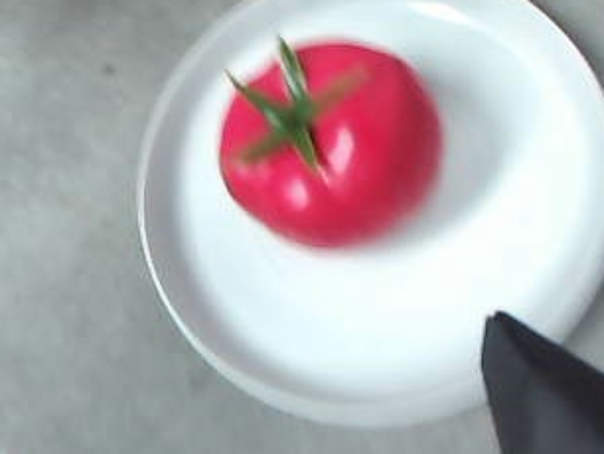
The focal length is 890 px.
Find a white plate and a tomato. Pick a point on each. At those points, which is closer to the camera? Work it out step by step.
White plate: pixel (364, 334), depth ≈ 33.2 cm
Tomato: pixel (332, 131), depth ≈ 29.6 cm
Comparison: 29.6 < 33.2
Closer to the camera: tomato
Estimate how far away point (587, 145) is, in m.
0.33
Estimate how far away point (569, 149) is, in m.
0.33
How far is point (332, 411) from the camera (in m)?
0.32
